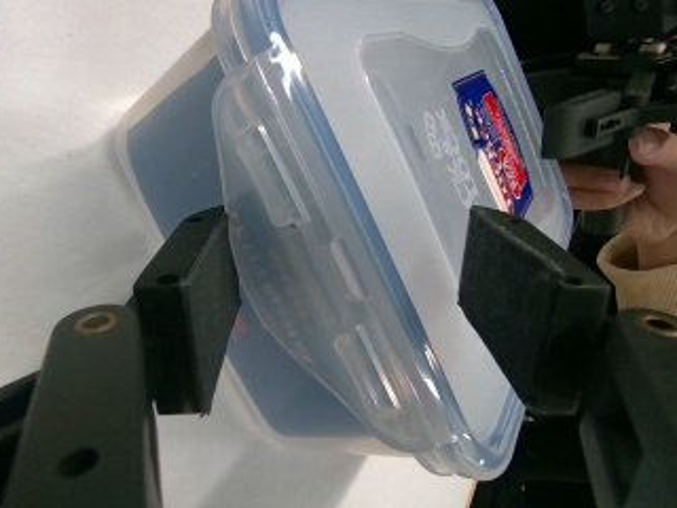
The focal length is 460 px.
The picture puts the surface at x=417, y=390 at a depth of 0.084 meters.
The actual distance between the surface at x=477, y=451 and the surface at x=83, y=252 is close to 0.102 meters.
The distance from the camera to the surface at x=477, y=451 is 0.089 meters.
The camera's distance to the surface at x=324, y=405 comes out to 0.110 meters.
From where the picture was taken, the surface at x=403, y=443 is about 0.088 meters away.
The camera sees the surface at x=83, y=252 at a depth of 0.113 meters.
In camera coordinates, the surface at x=449, y=238 has a depth of 0.102 meters.
The actual distance between the surface at x=324, y=405 and the surface at x=417, y=390 is close to 0.034 meters.
